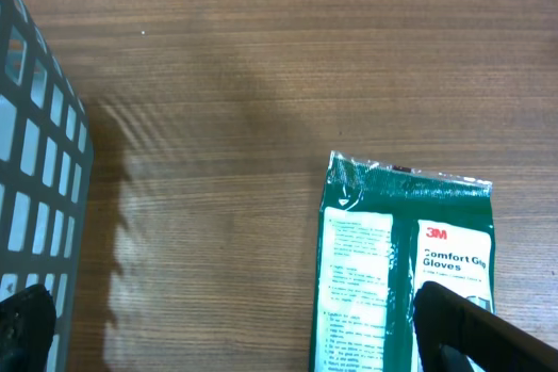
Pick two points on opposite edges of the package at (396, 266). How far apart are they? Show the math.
Actual size ~ 12.9 cm
Opposite edges: (317, 261), (492, 273)
Size in the image = sqrt((492 - 317)**2 + (273 - 261)**2) = 175 px
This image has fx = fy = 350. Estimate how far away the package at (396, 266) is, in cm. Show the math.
Distance from the camera = focal length * actual size / size in the image = 350 * 12.9 / 175 = 25.8 cm
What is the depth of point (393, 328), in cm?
24.3
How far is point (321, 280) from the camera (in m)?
0.25
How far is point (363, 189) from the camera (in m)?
0.27
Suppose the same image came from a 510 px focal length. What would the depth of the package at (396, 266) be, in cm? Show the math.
Distance from the camera = focal length * actual size / size in the image = 510 * 12.9 / 175 = 37.6 cm
